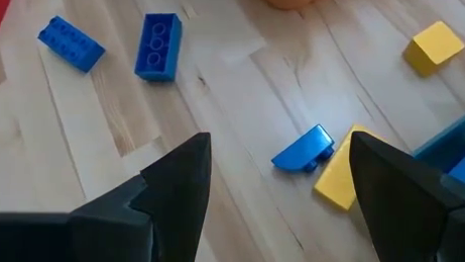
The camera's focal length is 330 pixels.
Prompt: Would a hand coming straight in from the left edge of the frame pass the blue block at 76,48's horizontal position before reaching the yellow cube at 437,45's?
Response: Yes.

Prompt: Sorting detections by x ascending, would the blue block at 76,48 come before or after an object sitting exactly at the image centre?
Response: Before.

